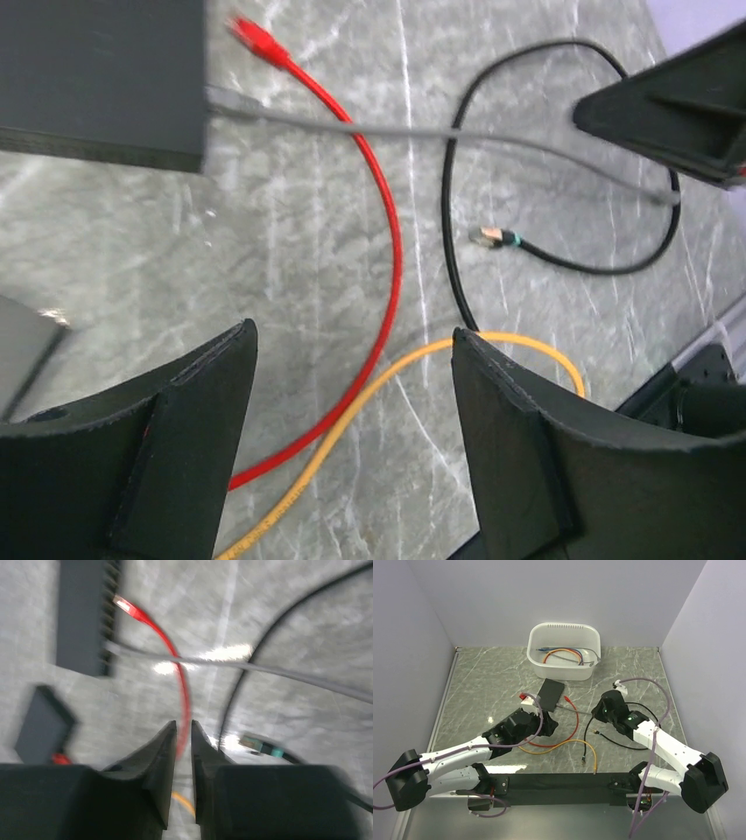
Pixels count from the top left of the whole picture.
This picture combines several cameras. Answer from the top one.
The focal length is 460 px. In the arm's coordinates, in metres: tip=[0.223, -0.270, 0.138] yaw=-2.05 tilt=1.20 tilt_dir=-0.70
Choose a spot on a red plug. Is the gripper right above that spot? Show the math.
Red plug: pixel (250, 30)
Going straight down, the gripper lands at: (252, 363)
Offset right in the picture ≈ -0.023 m
Offset up in the picture ≈ 0.199 m
Picture right, in the arm's axes = (cos(yaw), sin(yaw)) = (cos(-2.05), sin(-2.05)) = (-0.461, -0.887)
Picture up, in the arm's axes = (-sin(yaw), cos(yaw)) = (0.887, -0.461)
Move = offset right × picture right + offset up × picture up = -0.023 × (-0.461, -0.887) + 0.199 × (0.887, -0.461) = (0.187, -0.071) m
Goal = tip + move = (0.223, -0.270) + (0.187, -0.071) = (0.410, -0.341) m
Length of the move = √(0.187² + (-0.071)²) = 0.200 m
Lined up (within 0.02 m)? 0.200 ≥ 0.02, so no
